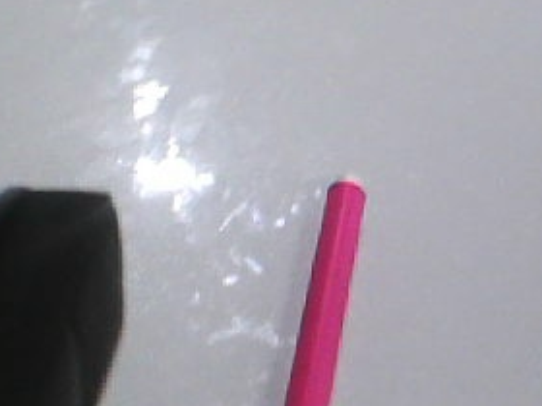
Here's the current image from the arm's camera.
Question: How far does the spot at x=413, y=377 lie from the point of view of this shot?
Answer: around 358 mm

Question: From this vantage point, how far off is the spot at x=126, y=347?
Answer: around 356 mm

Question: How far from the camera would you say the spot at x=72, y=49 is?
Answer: around 413 mm

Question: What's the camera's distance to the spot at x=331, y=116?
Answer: around 408 mm

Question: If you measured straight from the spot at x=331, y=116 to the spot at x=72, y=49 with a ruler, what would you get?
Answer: around 115 mm

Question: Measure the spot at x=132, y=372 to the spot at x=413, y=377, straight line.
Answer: around 100 mm

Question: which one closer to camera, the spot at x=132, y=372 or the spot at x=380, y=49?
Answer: the spot at x=132, y=372

